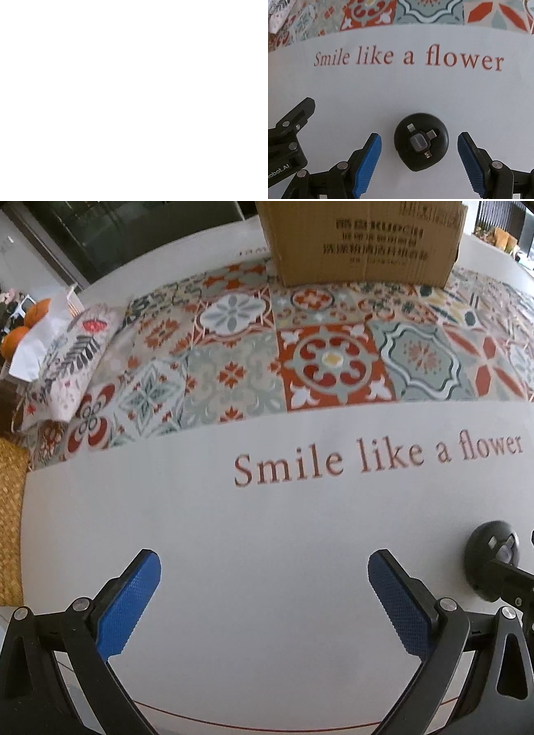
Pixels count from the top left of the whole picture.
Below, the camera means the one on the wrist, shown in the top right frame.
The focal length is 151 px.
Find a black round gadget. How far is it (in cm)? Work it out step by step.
Pixel: (421, 141)
Edges: (397, 152), (446, 128)
Apparent size = √((446 - 397)² + (152 - 128)²) = 55 px
Physical size ≈ 5.2 cm
Distance from the camera = focal length × physical size / apparent size = 151 × 5.2 / 55 = 14.3 cm
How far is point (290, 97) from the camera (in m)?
0.21
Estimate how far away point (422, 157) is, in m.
0.14
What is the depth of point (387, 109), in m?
0.17
